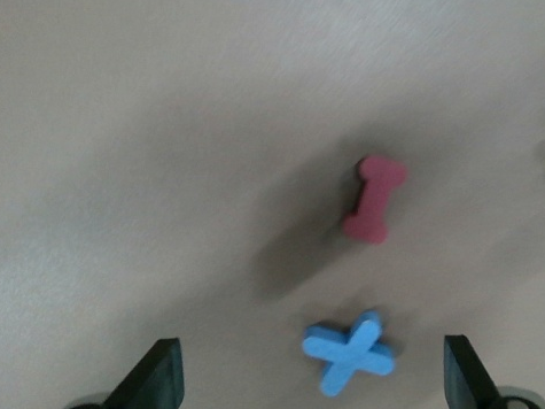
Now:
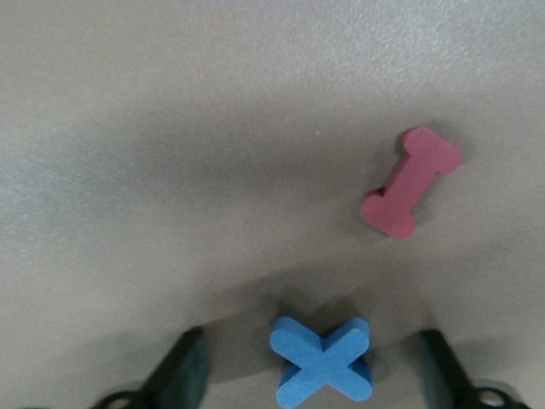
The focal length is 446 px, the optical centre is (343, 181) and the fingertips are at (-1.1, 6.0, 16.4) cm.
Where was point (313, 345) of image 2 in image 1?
[338, 341]
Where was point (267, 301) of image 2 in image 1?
[293, 318]
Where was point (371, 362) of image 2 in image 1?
[386, 341]
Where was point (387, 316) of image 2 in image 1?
[388, 303]
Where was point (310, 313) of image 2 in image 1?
[329, 317]
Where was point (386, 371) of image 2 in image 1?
[400, 346]
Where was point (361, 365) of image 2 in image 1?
[380, 346]
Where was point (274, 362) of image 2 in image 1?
[312, 363]
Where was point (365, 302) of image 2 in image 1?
[369, 296]
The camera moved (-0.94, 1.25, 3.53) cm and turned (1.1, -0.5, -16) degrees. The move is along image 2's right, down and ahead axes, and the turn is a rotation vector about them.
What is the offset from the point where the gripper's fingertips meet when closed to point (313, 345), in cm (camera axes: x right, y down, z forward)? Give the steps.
In image 1: (338, 341)
Lens distortion: small
Without the rotation = (338, 341) rotated by (-1.1, 0.5, 16) degrees = (296, 343)
Shift in x = 296 - 313 = -17 px
Pixels from centre = 296 - 343 = -47 px
Depth = (focal length × move right - pixels from centre × move ahead) / shift = (446 × (-0.94) - (-47) × 3.53) / (-17) = (-419.24 - (-165.91)) / (-17) = -253.33 / (-17) = 14.9 cm
Right of the camera = (x - centre x) × depth / focal length = (313 - 343) × 14.9 / 446 = -1.0 cm
Down from the camera = (y - centre y) × depth / focal length = (345 - 181) × 14.9 / 446 = 5.5 cm
From the fingertips = (right, down, depth) - fingertips = (-1.0, 5.5, 14.9) - (-1.1, 6.0, 16.4) = (0.1, -0.5, -1.5) cm
Between the fingers? yes
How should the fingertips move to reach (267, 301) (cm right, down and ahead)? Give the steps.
In image 1: (293, 318)
Lens distortion: small
Without the rotation = (293, 318) rotated by (-1.1, 0.5, 16) degrees = (259, 308)
Shift in x = 259 - 267 = -8 px, too small to triangulate
Depth by eye ≈ 14.5 cm
Right of the camera = (x - centre x) × depth / focal length = (267 - 343) × 14.5 / 446 = -2.5 cm
Down from the camera = (y - centre y) × depth / focal length = (301 - 181) × 14.5 / 446 = 3.9 cm
From the fingertips = (right, down, depth) - fingertips = (-2.5, 3.9, 14.5) - (-1.1, 6.0, 16.4) = (-1.4, -2.1, -1.9) cm
Between the fingers? no
